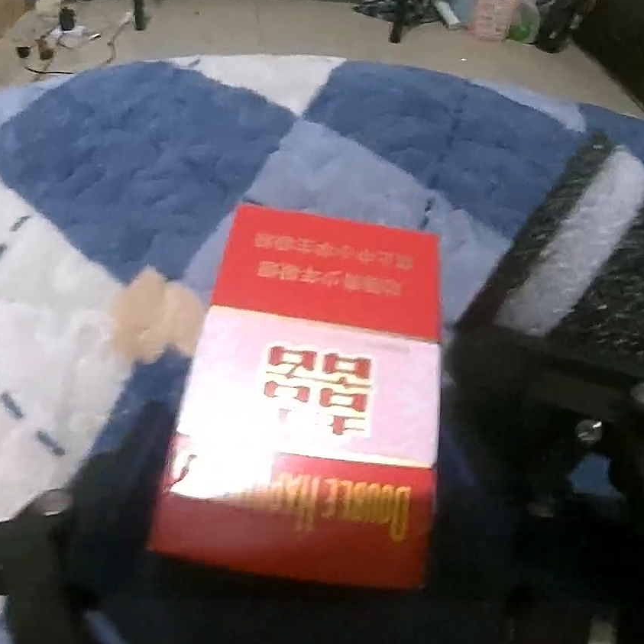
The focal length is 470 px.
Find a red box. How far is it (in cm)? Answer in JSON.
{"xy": [300, 470], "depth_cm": 8.9}
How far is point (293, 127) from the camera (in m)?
0.18
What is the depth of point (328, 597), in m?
0.08
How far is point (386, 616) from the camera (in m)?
0.08
